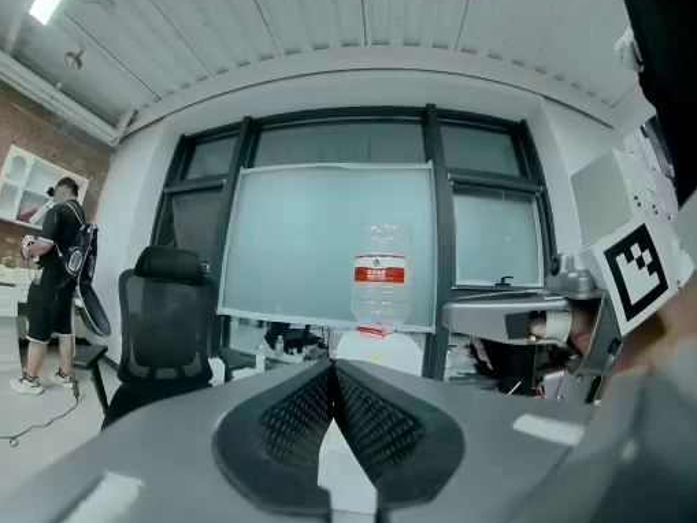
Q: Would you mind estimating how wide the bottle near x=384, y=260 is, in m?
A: 0.205 m
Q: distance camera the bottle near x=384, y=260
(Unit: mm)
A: 717 mm
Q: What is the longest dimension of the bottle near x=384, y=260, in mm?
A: 397 mm
